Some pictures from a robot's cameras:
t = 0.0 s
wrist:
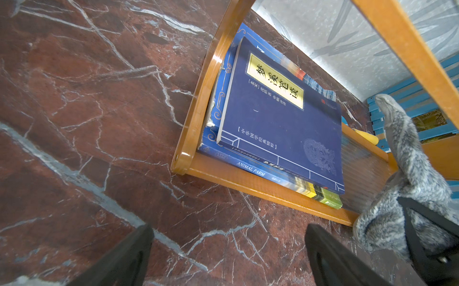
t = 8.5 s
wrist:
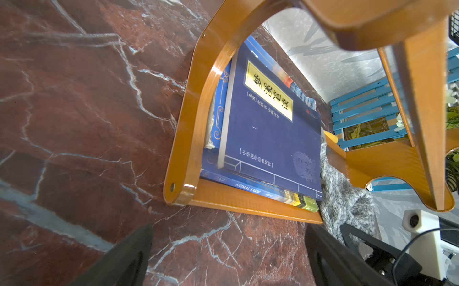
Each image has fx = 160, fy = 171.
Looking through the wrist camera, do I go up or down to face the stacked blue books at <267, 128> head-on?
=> up
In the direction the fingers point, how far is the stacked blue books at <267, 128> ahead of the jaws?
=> roughly 4.0 inches
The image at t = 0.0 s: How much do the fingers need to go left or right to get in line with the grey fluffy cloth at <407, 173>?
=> 8.2 inches to the right
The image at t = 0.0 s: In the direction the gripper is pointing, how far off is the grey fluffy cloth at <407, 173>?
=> roughly 3.4 inches
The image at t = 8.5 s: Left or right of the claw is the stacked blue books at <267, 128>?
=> right
